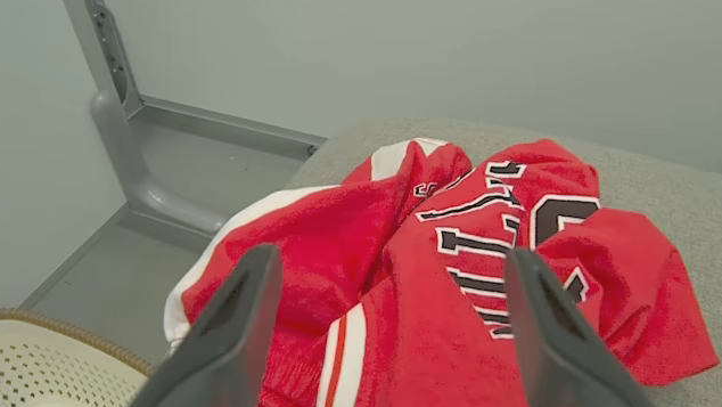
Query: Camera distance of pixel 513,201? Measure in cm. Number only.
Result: 29
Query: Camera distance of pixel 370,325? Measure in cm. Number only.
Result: 23
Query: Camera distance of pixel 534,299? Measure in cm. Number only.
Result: 9
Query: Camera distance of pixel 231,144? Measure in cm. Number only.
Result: 103
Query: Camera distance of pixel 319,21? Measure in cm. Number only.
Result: 80
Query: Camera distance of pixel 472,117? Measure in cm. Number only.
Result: 81
